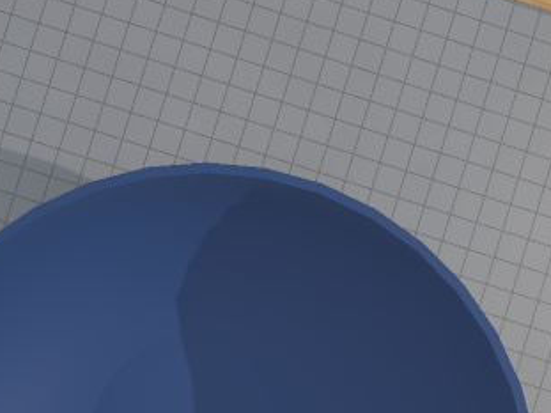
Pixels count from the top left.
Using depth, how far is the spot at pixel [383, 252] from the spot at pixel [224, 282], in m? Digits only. 0.060
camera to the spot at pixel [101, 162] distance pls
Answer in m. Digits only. 0.254
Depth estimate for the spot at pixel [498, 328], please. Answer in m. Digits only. 0.275
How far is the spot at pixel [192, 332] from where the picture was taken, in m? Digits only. 0.253
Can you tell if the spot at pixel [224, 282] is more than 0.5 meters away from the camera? no
